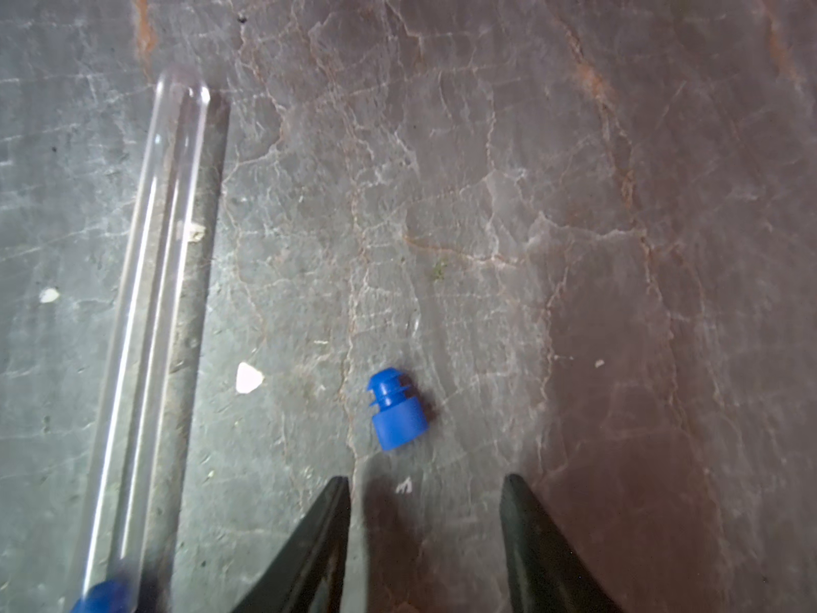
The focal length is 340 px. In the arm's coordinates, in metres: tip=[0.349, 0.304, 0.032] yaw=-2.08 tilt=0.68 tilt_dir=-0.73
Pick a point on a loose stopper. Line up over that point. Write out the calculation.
Loose stopper: at (396, 412)
Going straight down, the gripper lands at: (412, 481)
Gap right in the image ≈ -0.006 m
Gap up in the image ≈ 0.022 m
Image right, in the arm's axes = (cos(yaw), sin(yaw)) = (cos(-2.08), sin(-2.08)) = (-0.487, -0.873)
Image up, in the arm's axes = (-sin(yaw), cos(yaw)) = (0.873, -0.487)
Move = gap right × image right + gap up × image up = -0.006 × (-0.487, -0.873) + 0.022 × (0.873, -0.487) = (0.022, -0.005) m
New position = tip + move = (0.349, 0.304) + (0.022, -0.005) = (0.371, 0.299) m
Length of the move = √(0.022² + (-0.005)²) = 0.023 m
Lined up already (within 0.02 m)? 0.023 ≥ 0.02, so no
